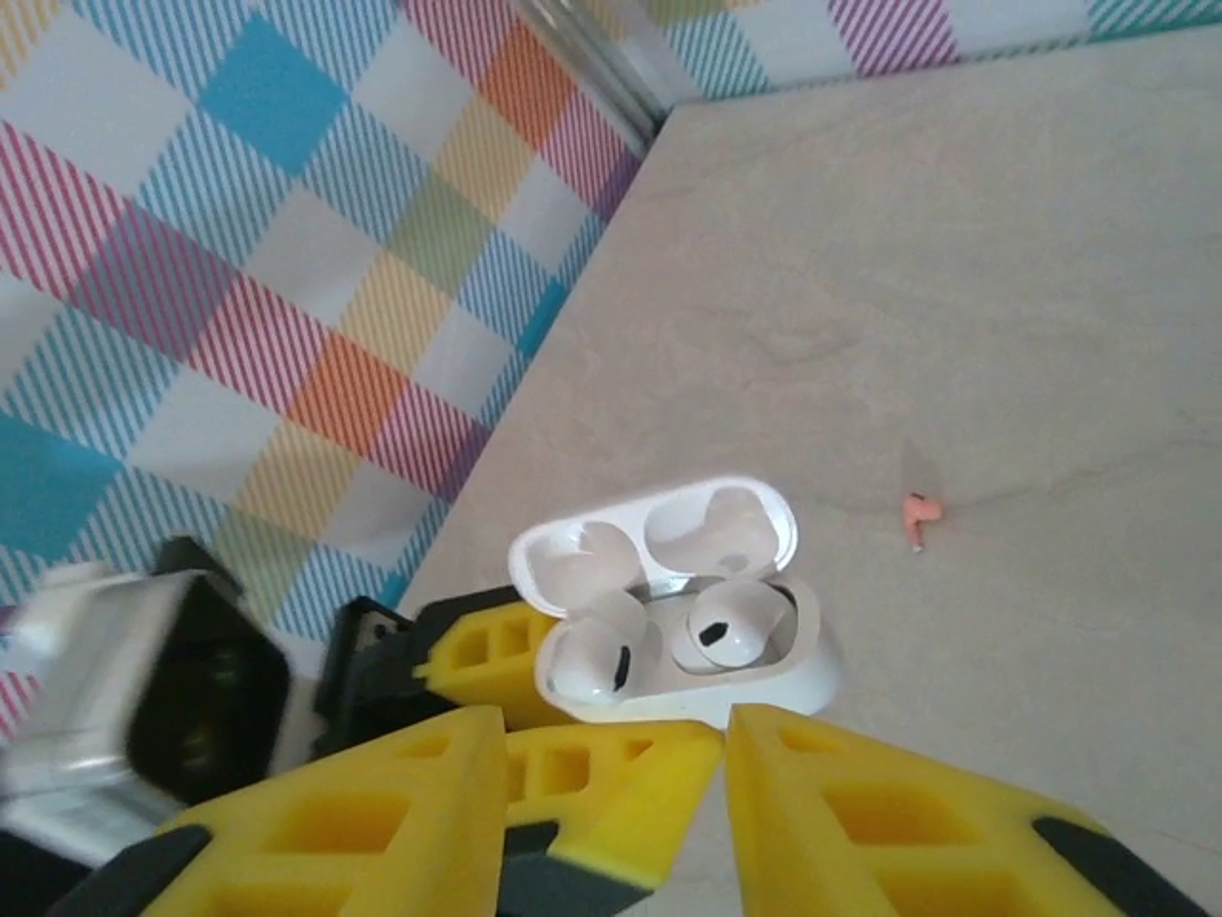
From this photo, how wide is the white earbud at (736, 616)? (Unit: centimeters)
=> 1.4 centimeters.
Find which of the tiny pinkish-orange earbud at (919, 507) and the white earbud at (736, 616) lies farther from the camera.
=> The tiny pinkish-orange earbud.
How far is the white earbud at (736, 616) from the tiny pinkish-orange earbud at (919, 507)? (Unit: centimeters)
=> 32.5 centimeters.
